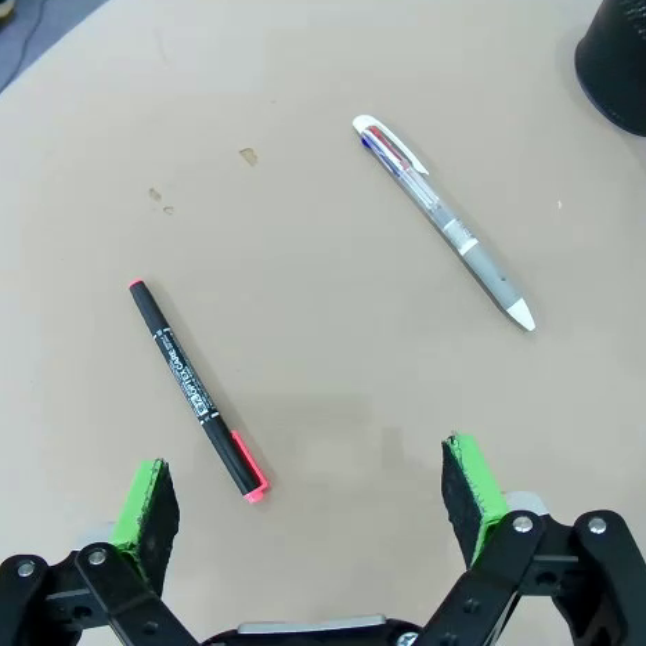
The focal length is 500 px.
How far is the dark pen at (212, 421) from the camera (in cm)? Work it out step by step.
Physical size ≈ 13.1 cm
Edges: (129, 286), (260, 498)
Size in the image = √((260 − 129)² + (498 − 286)²) = 249 px
Distance from the camera = focal length × physical size / size in the image = 500 × 13.1 / 249 = 26.3 cm
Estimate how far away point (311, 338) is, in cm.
25.0
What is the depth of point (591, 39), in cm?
21.3
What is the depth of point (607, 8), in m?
0.178
